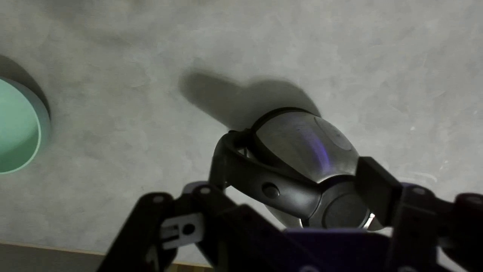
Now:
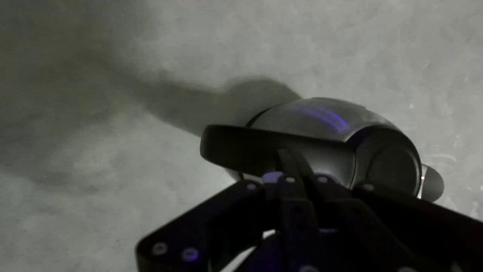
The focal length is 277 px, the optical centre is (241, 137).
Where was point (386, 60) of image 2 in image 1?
[403, 82]
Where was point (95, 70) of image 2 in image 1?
[140, 49]
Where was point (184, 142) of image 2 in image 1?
[205, 123]
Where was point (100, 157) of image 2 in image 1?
[136, 123]
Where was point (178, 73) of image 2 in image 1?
[210, 63]
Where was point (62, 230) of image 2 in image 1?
[102, 171]
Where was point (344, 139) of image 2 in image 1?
[318, 181]
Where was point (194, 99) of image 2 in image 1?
[220, 88]
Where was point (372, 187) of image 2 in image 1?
on the gripper
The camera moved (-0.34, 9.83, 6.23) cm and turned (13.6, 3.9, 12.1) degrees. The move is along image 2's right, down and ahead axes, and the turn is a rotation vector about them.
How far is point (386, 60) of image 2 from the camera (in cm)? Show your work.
Match in image 1: (403, 82)
Lens distortion: small
Corrected for the turn = (403, 82) rotated by (-13.6, -3.9, -12.1) degrees = (367, 120)
Parallax in y = 120 - 60 = 60 px
Pixels from centre = 120 - 137 = -17 px
Depth = (focal length * move down - pixels from centre * move ahead) / parallax = (277 * 9.83 - (-17) * 6.23) / 60 = (2722.91 - (-105.91)) / 60 = 2828.82 / 60 = 47.1 cm
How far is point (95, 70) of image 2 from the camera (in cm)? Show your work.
Match in image 1: (140, 49)
Lens distortion: small
Corrected for the turn = (140, 49) rotated by (-13.6, -3.9, -12.1) degrees = (113, 140)
Parallax in y = 140 - 70 = 70 px
Pixels from centre = 140 - 137 = 3 px
Depth = (focal length * move down - pixels from centre * move ahead) / parallax = (277 * 9.83 - 3 * 6.23) / 70 = (2722.91 - 18.69) / 70 = 2704.22 / 70 = 38.6 cm
